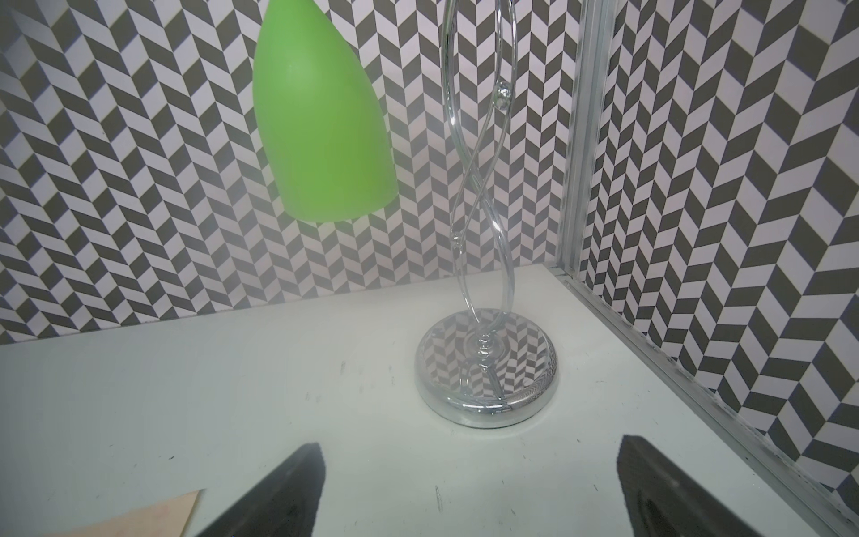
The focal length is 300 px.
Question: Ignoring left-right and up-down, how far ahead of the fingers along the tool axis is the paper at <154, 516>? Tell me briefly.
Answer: Looks like 5.2 cm.

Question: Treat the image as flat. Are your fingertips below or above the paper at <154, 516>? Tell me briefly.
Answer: In the image, the fingertips are above the paper at <154, 516>.

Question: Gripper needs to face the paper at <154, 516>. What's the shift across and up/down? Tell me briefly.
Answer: You'd go 20.0 cm left and 14.5 cm down.

